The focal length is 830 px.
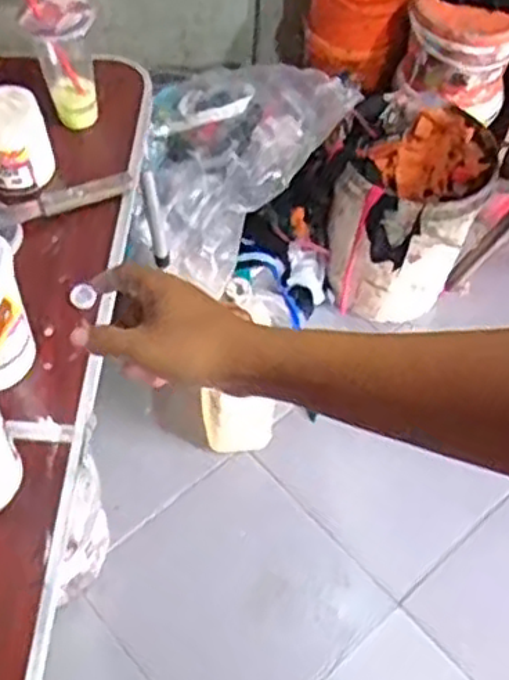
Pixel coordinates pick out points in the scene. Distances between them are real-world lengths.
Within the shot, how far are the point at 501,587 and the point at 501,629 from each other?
69 millimetres

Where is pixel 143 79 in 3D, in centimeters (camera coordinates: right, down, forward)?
(-15.3, -35.6, 113.7)

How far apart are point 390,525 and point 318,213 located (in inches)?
24.64

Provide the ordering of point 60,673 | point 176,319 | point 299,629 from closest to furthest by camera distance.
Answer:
point 176,319 < point 60,673 < point 299,629

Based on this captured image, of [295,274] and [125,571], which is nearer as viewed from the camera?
[125,571]

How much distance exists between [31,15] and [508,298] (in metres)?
1.33

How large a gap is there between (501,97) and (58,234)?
1108 mm

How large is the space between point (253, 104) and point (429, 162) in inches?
13.69

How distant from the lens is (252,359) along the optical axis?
19.10 inches

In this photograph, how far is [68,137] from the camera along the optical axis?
1082 mm

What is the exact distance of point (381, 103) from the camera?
165.7 centimetres

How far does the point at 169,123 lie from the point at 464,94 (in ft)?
1.97

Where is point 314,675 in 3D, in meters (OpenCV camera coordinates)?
(0.100, 0.560, 1.384)

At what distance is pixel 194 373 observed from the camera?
499 mm

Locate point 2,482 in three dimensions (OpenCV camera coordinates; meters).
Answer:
(-0.232, 0.131, 0.757)

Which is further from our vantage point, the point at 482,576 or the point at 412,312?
the point at 412,312

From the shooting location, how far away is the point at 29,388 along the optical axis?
880 millimetres

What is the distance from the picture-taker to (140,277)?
21.93 inches

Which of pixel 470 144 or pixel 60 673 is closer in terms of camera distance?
pixel 60 673

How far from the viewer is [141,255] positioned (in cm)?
142.3

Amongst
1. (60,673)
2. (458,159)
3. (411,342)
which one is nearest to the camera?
(411,342)

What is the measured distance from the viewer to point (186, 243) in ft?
4.88

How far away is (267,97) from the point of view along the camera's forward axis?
157.2 cm
